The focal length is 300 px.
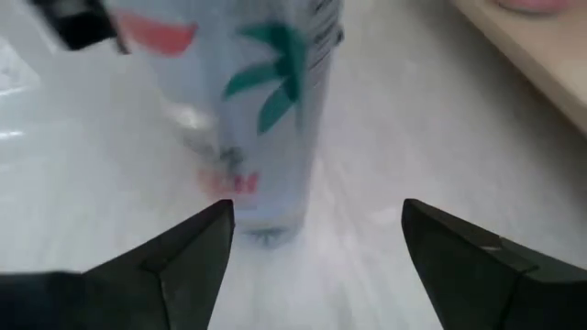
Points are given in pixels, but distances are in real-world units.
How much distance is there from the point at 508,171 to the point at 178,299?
0.747ft

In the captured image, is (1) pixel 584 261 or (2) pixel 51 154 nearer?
(1) pixel 584 261

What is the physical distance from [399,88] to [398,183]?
94 millimetres

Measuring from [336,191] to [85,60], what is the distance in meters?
0.246

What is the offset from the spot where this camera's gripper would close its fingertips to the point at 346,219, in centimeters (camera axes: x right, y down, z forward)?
(2.3, 1.6, 7.6)

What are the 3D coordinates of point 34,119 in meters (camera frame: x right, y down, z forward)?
(-0.195, -0.034, 0.222)

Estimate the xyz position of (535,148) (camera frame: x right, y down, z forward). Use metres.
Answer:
(0.180, -0.012, 0.218)

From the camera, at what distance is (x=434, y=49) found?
279 millimetres

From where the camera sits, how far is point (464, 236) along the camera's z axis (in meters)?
0.075

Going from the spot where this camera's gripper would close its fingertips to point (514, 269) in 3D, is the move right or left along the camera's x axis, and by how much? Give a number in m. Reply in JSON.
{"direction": "right", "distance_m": 0.035}

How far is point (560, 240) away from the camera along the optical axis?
0.592ft

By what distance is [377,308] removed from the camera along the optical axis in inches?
6.22

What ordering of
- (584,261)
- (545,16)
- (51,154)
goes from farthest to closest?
(545,16)
(51,154)
(584,261)

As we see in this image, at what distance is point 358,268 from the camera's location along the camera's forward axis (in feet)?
0.555

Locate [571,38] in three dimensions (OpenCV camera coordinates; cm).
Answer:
(20.4, -9.2, 21.6)

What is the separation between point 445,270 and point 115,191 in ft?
0.631

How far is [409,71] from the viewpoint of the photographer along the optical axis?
26.1cm

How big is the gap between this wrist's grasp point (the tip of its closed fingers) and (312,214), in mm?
79

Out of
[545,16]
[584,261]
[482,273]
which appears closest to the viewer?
[482,273]

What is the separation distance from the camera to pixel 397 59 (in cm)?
27.0

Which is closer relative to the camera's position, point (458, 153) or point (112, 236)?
point (112, 236)

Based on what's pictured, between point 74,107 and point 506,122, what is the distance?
0.339 meters

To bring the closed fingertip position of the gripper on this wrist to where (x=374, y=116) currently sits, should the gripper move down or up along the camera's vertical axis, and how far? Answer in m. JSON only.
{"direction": "up", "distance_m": 0.056}

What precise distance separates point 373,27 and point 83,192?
287 millimetres

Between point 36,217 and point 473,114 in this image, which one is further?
point 473,114

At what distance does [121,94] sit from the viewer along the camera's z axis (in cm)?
23.9

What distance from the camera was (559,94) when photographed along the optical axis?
193 mm
